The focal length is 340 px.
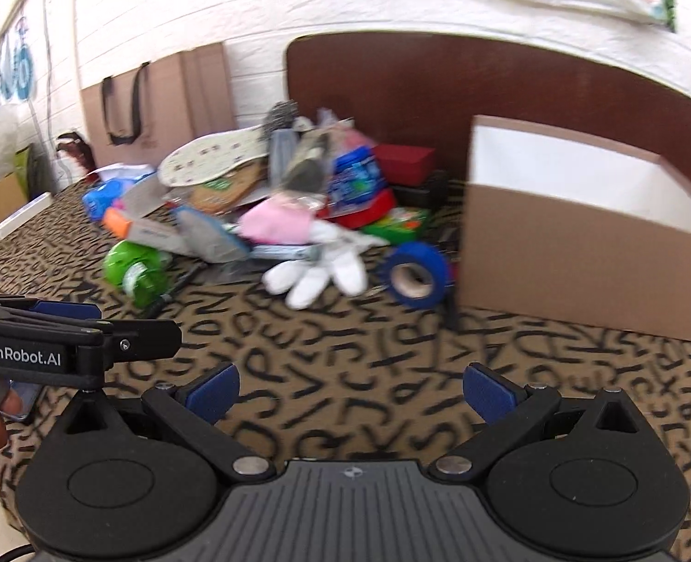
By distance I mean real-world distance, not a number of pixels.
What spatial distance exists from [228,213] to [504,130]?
384mm

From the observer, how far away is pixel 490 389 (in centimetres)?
10.4

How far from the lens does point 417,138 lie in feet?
1.569

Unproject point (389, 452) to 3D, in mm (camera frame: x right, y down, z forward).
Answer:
(26, 104, 191)

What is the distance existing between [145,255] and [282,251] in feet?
0.526

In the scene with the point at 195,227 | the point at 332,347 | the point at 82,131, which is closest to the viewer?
the point at 332,347

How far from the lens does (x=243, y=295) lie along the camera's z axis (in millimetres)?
325

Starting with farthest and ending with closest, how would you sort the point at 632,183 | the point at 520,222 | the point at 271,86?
the point at 271,86 → the point at 632,183 → the point at 520,222

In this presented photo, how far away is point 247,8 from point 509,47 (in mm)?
425

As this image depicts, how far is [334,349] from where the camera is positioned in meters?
0.264

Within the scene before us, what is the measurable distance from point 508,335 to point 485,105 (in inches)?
13.12

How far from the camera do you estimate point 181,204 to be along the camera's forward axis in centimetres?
39.3

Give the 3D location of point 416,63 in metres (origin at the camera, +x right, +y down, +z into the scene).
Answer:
(0.099, -0.308, 0.412)

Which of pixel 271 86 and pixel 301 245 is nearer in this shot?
pixel 301 245

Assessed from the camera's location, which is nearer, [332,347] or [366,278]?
[332,347]

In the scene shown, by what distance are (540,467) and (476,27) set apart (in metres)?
0.529

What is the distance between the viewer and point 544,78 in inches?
13.99

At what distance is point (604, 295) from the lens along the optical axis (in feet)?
0.772

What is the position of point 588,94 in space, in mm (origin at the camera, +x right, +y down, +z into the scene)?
(336, -261, 338)

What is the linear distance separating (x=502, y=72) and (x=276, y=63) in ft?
1.171

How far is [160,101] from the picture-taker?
44.6cm

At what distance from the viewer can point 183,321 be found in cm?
30.1

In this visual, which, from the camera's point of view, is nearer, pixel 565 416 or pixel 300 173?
pixel 565 416
